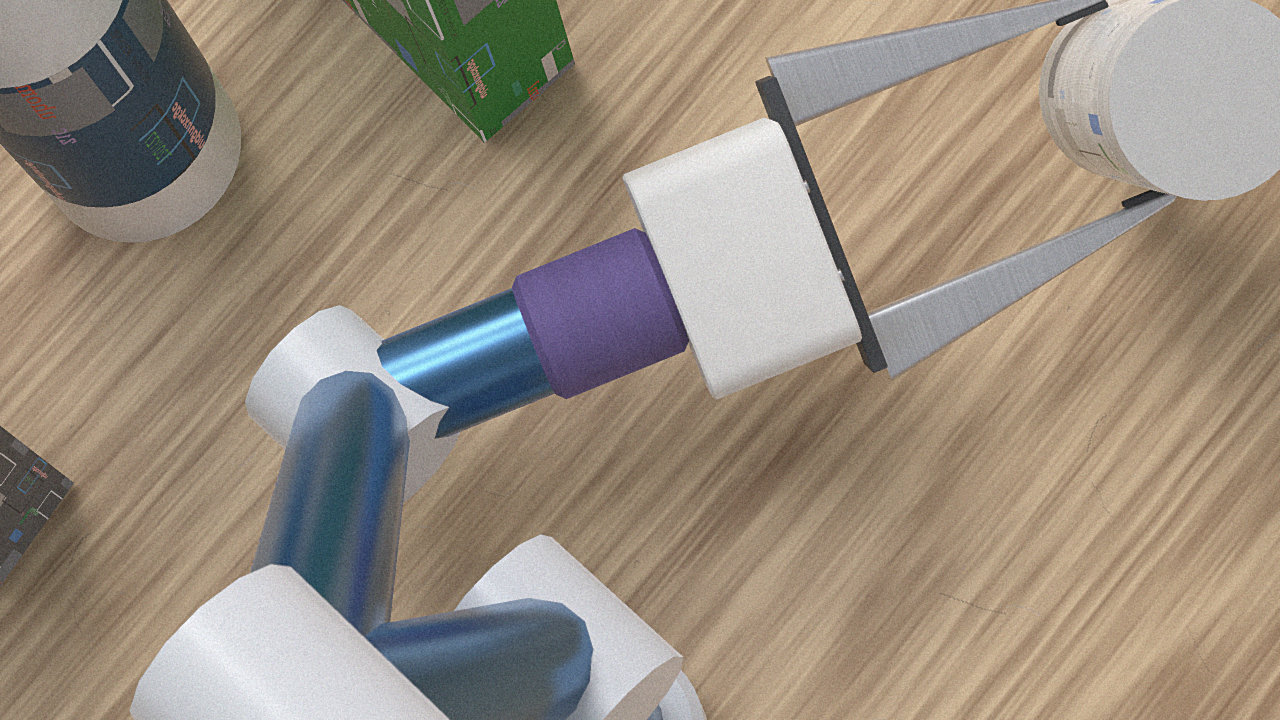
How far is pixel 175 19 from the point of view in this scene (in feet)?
2.942

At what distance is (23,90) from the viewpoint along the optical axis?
0.826 meters

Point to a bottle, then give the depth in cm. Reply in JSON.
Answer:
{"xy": [1168, 95], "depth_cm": 74.8}

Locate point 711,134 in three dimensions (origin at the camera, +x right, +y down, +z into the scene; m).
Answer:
(0.030, -0.096, 0.958)

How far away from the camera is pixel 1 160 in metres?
0.989

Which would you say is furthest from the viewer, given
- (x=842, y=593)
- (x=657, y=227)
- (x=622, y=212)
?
(x=622, y=212)

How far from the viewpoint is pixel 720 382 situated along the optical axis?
0.800 meters

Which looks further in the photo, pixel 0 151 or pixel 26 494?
pixel 0 151

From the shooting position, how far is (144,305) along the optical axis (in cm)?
96.0

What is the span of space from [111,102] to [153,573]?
19.6cm

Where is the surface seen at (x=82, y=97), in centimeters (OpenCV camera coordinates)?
(-20.9, -9.8, 84.5)

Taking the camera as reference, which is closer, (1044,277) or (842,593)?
(1044,277)

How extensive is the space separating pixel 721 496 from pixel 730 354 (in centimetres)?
12.3

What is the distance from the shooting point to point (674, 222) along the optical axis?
79.0cm

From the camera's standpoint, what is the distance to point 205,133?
36.77 inches

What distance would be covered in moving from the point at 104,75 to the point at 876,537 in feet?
1.139

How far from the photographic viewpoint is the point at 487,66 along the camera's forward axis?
0.917 m

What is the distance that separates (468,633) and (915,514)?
31.7cm
